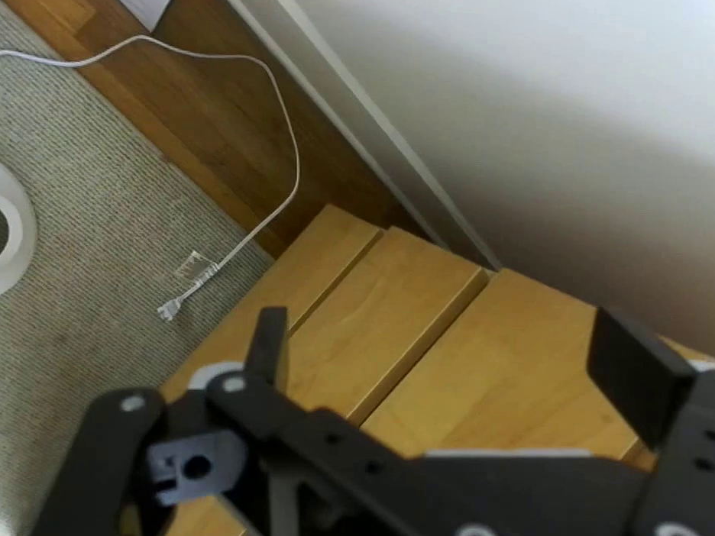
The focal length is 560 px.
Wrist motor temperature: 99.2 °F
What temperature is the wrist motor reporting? The wrist motor is reporting 99.2 °F.
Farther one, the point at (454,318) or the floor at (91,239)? the floor at (91,239)
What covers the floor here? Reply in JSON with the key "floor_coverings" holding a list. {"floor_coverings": ["carpet", "wood"]}
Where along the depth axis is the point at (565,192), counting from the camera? 62.6 centimeters
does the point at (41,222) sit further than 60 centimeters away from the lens yep
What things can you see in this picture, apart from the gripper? White cord, wooden slats, carpet, wall, white roll
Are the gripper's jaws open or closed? Open
